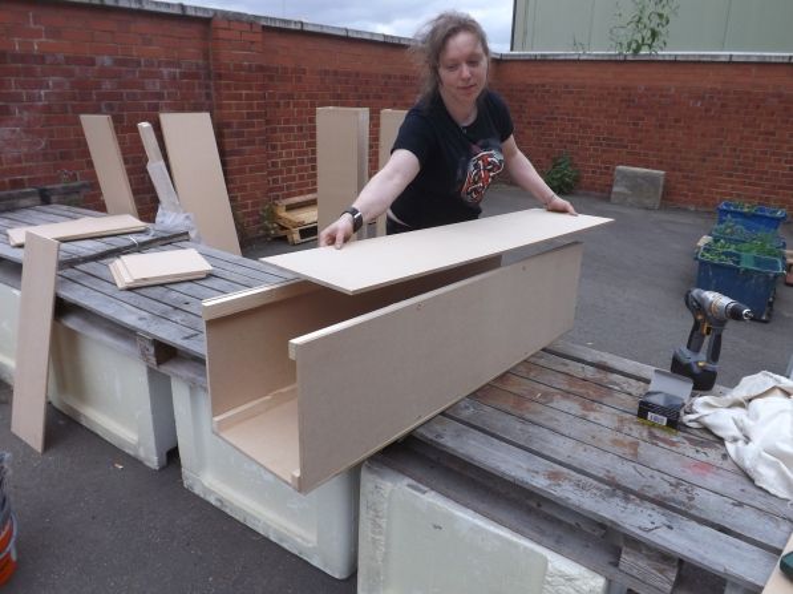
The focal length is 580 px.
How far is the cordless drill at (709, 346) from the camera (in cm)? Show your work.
Edge pixels: (740, 303), (692, 389)
Real size ≈ 33.1 cm
Size in the image = √((740 - 692)² + (389 - 303)²) = 98 px
Depth = focal length × real size / size in the image = 580 × 33.1 / 98 = 195.9 cm
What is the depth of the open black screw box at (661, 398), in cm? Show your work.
Edge pixels: (673, 373), (654, 423)
Real size ≈ 16.8 cm
Size in the image = √((673 - 654)² + (423 - 373)²) = 53 px
Depth = focal length × real size / size in the image = 580 × 16.8 / 53 = 183.8 cm
